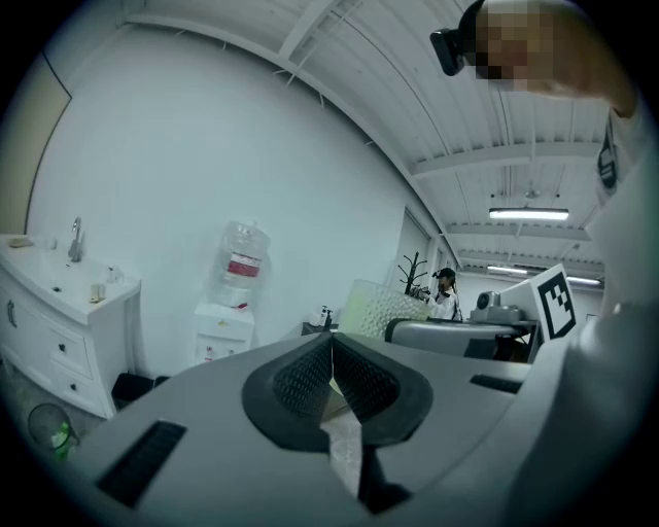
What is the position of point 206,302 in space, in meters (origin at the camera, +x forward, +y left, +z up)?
(0.693, 0.669, -0.219)

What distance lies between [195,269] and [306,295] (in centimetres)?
80.6

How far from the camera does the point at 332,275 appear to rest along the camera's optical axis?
4.514 ft

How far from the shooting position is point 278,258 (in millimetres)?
1061

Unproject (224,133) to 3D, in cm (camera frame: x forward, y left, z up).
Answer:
(72.5, 69.3, 84.4)

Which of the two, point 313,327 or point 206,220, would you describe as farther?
point 313,327

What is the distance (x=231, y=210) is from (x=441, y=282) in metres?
2.300

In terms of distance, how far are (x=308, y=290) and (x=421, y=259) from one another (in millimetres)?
2877

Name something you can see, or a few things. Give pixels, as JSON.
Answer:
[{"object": "cup", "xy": [386, 308]}, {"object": "water dispenser", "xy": [227, 328]}]

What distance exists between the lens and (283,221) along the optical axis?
3.474 feet

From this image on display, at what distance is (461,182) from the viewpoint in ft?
5.844

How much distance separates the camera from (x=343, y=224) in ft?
4.604

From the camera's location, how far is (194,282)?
2.436 ft

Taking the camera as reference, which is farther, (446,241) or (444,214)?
(446,241)

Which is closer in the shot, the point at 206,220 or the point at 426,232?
the point at 206,220

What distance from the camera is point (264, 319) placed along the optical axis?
3.355 feet

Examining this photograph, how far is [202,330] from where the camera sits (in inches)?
22.37

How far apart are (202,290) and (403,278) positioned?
8.072 ft
